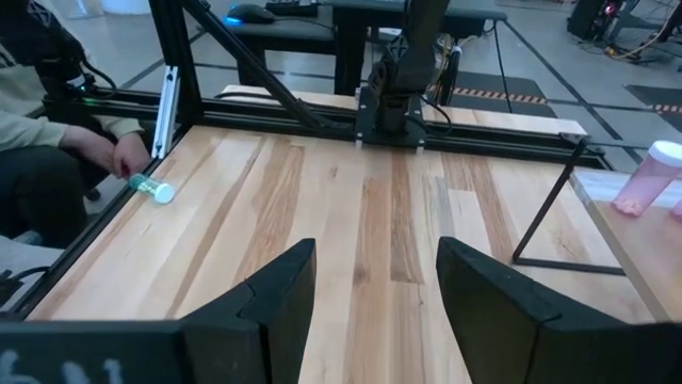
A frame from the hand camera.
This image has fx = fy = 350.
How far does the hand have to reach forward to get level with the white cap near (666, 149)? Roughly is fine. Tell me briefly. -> 6 inches from the fingertips.
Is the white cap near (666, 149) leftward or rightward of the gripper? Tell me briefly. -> Right.
